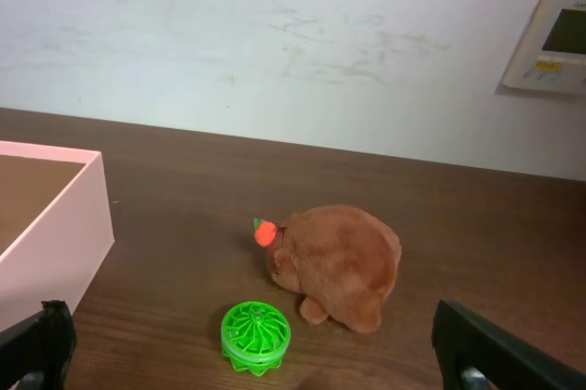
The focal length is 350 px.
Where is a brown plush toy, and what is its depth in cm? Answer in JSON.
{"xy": [332, 247], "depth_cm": 27.7}
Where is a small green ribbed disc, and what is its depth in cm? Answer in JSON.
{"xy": [255, 329], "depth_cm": 25.6}
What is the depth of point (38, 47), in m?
0.58
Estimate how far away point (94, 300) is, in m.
0.30
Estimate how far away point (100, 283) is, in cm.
31.7
